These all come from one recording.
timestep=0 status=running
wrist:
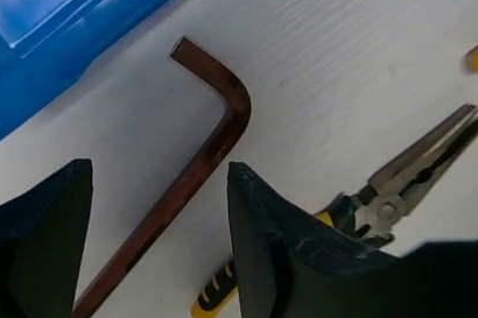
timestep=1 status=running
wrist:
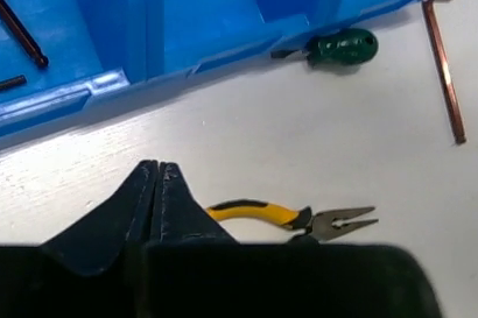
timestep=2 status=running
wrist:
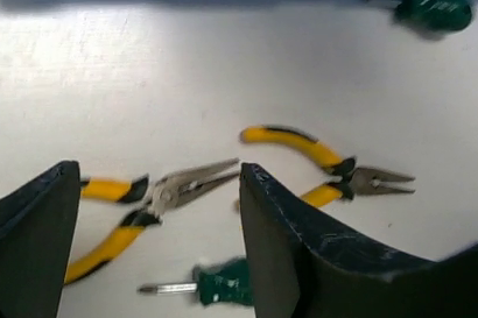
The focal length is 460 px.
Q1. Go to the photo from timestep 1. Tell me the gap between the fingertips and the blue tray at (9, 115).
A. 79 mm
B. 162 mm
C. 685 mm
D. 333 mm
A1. B. 162 mm

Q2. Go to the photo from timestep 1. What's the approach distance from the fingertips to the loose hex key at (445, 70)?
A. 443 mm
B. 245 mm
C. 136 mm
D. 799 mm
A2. B. 245 mm

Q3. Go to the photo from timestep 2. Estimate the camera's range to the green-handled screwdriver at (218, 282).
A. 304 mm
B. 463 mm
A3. A. 304 mm

